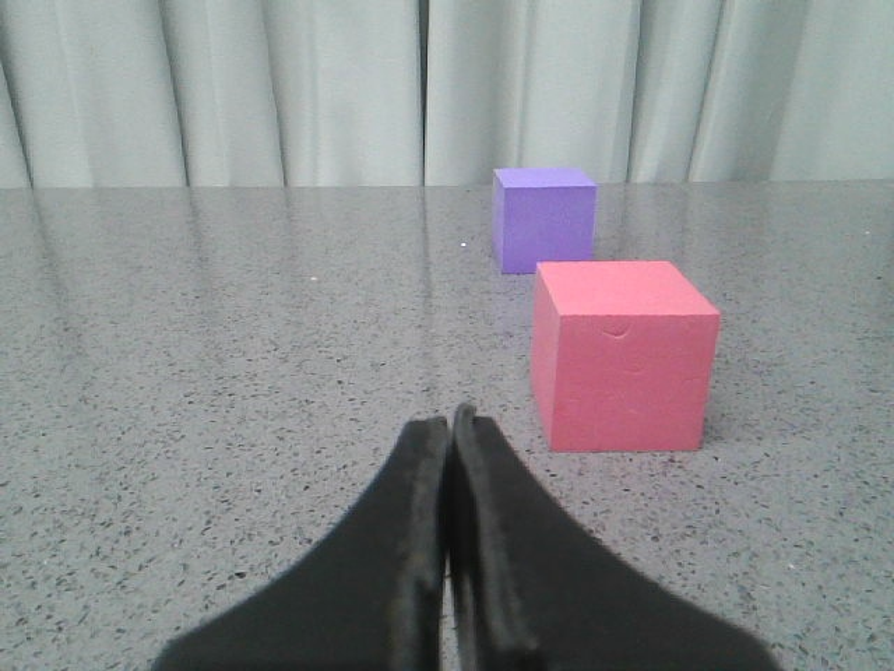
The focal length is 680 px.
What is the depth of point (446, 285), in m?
0.442
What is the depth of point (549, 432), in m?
0.273
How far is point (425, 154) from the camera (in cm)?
70.3
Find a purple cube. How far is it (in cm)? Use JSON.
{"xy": [545, 206], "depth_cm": 44.5}
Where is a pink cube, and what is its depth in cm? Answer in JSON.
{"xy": [625, 332], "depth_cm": 25.1}
